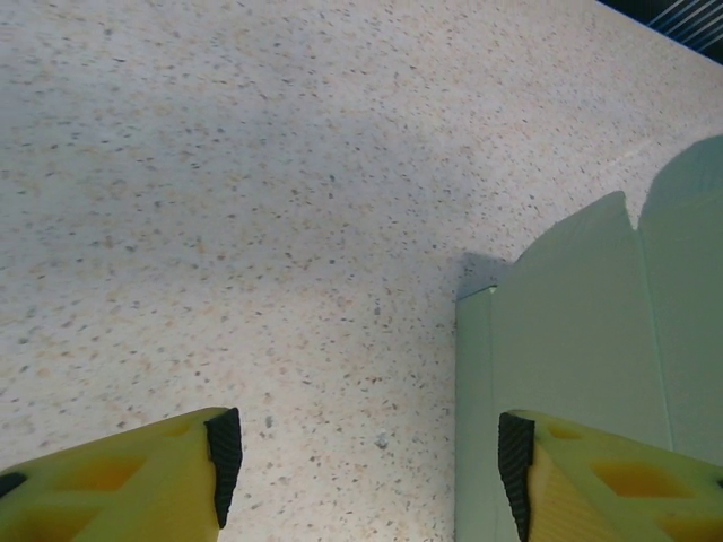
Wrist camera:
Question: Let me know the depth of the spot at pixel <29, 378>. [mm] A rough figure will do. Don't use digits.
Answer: One hundred seventy-seven millimetres

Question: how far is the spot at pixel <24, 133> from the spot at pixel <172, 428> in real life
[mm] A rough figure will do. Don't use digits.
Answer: One hundred ninety-one millimetres

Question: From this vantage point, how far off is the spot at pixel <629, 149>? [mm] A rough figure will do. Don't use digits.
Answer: Four hundred twenty-seven millimetres

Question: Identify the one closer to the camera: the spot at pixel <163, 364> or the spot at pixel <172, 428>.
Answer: The spot at pixel <172, 428>

